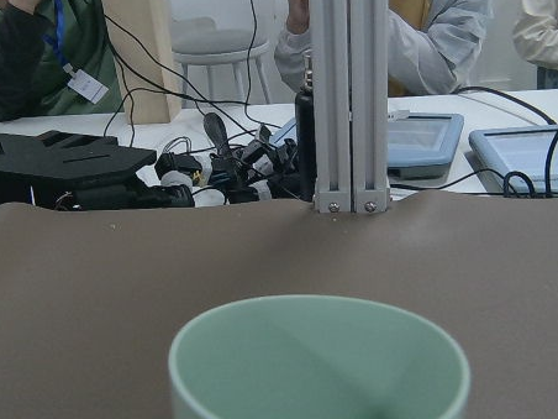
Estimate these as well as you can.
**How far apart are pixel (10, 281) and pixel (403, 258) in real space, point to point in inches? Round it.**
13 inches

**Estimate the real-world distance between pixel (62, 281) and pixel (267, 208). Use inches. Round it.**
8 inches

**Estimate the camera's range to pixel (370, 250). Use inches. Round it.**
19 inches

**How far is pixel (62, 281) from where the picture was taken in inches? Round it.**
19 inches

